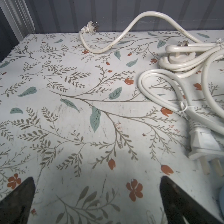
| fingertip approach distance the back plug located at (89,28) | 0.339 meters |
| the back plug located at (89,28) horizontal side vs hand | left |
| range to the pins located at (219,167) from gripper tips | 0.119 meters |
| wrist cam up-down from the gripper's centerline to the back plug located at (89,28) | up by 0.124 meters |
